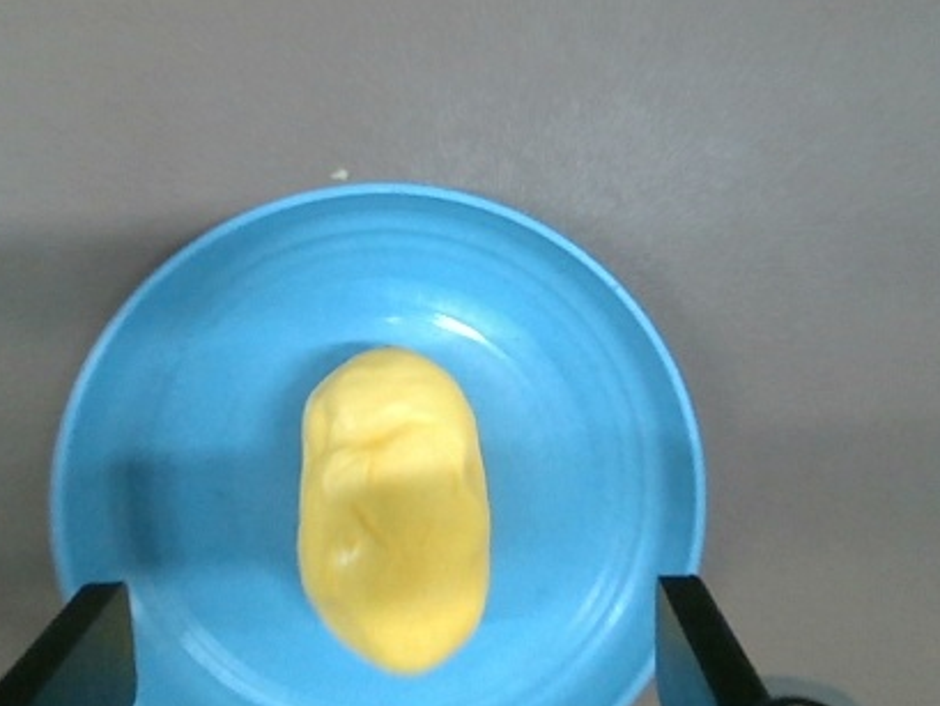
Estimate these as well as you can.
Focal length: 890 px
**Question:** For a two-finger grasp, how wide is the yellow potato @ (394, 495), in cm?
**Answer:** That'd be about 5.1 centimetres.

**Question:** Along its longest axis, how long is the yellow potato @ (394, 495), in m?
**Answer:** That's around 0.087 metres.

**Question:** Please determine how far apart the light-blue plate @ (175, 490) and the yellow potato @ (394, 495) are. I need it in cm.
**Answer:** Looks like 8.3 centimetres.

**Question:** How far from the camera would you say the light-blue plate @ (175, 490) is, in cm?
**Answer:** The depth is 27.6 centimetres.

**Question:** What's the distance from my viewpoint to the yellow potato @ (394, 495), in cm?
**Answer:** Looks like 23.5 centimetres.

